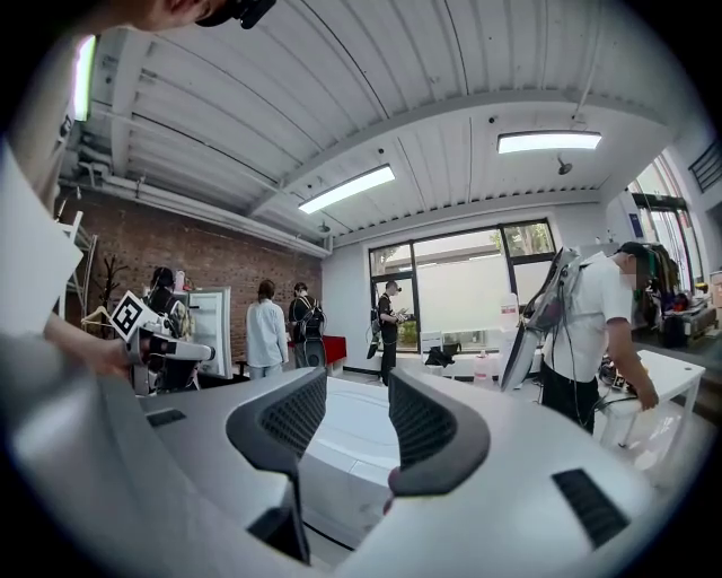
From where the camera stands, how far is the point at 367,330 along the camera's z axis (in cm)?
325.3

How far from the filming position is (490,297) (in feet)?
8.158

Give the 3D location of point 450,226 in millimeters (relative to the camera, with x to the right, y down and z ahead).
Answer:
(1532, -1070, 2676)

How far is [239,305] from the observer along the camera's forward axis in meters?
2.209

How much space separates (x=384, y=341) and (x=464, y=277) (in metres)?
1.776

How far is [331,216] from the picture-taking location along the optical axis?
2832 millimetres

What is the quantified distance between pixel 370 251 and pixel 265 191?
2299 millimetres

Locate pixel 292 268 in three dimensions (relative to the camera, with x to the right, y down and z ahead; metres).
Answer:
(-1.351, -0.386, 3.163)

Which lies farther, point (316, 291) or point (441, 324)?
point (316, 291)

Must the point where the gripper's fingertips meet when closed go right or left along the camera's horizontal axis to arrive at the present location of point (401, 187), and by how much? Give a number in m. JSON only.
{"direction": "right", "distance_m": 0.546}

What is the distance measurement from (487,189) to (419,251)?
1591mm

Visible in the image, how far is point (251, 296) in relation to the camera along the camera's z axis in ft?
7.838

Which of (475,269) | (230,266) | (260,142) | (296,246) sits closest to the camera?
(260,142)

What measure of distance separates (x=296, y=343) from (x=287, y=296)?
105.6 centimetres

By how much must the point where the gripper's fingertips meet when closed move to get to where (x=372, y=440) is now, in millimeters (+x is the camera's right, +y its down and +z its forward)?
(26, 218, 136)

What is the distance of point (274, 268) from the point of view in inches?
110.90

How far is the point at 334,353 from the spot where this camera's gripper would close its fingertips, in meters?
3.120

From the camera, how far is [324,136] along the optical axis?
51.47 inches

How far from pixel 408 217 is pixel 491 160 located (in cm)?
161.7

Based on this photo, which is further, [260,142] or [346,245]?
[346,245]

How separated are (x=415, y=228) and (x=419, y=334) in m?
1.951

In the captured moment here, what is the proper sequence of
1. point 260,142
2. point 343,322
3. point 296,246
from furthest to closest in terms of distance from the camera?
1. point 343,322
2. point 296,246
3. point 260,142

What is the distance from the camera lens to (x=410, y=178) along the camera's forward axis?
6.433ft

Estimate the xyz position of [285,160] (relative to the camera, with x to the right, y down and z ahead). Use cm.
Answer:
(-85.2, -141.9, 155.2)

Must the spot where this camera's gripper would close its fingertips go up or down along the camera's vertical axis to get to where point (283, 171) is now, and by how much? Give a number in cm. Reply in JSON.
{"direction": "up", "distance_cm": 144.6}

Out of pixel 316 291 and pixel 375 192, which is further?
pixel 316 291

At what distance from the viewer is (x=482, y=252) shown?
259.5 centimetres
